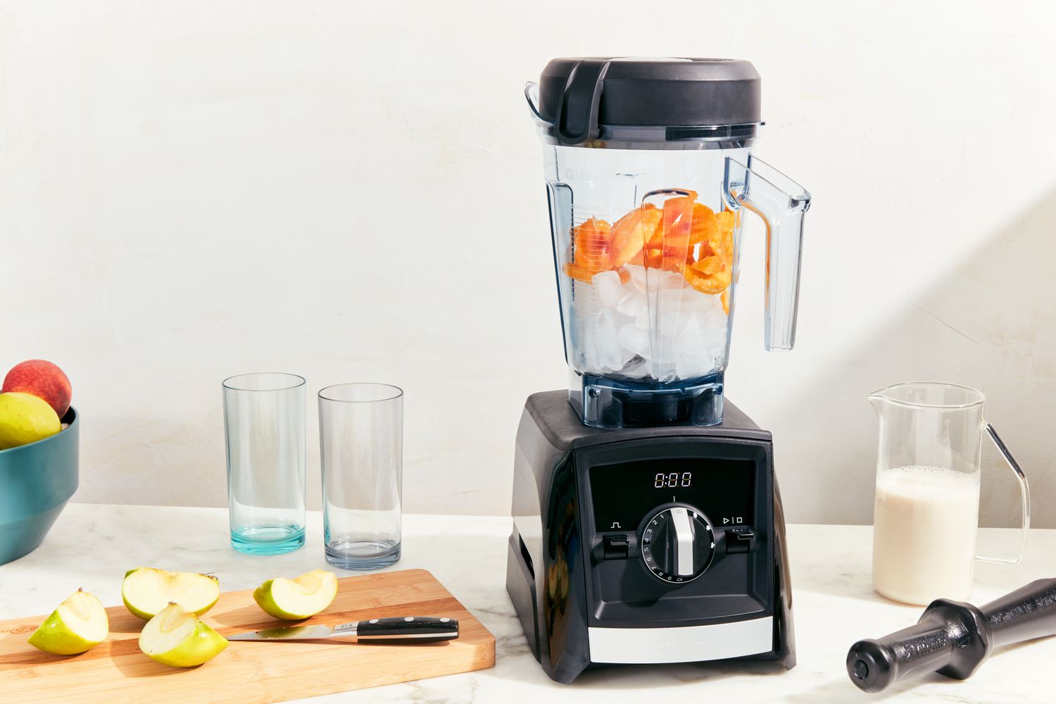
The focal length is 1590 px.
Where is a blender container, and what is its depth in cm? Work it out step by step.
Location: (658, 229)
Edge pixels: (652, 61), (667, 422)
Size in the image = √((667 - 652)² + (422 - 61)²) = 361 px
Real size ≈ 26.0 cm
Depth = focal length × real size / size in the image = 1590 × 26.0 / 361 = 114.5 cm
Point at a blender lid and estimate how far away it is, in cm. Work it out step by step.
Location: (646, 93)
Edge pixels: (538, 97), (758, 91)
Size in the image = √((758 - 538)² + (97 - 91)²) = 220 px
Real size ≈ 15.0 cm
Depth = focal length × real size / size in the image = 1590 × 15.0 / 220 = 108.4 cm
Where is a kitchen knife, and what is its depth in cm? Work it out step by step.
Location: (365, 631)
Edge pixels: (227, 638), (457, 627)
Size in the image = √((457 - 227)² + (638 - 627)²) = 230 px
Real size ≈ 16.5 cm
Depth = focal length × real size / size in the image = 1590 × 16.5 / 230 = 114.1 cm
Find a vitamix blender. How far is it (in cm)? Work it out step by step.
Location: (650, 374)
Edge pixels: (646, 662), (659, 63)
Size in the image = √((659 - 646)² + (662 - 63)²) = 599 px
Real size ≈ 42.5 cm
Depth = focal length × real size / size in the image = 1590 × 42.5 / 599 = 112.8 cm
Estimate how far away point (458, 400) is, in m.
1.467
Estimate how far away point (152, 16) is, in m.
1.410
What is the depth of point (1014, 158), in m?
1.408
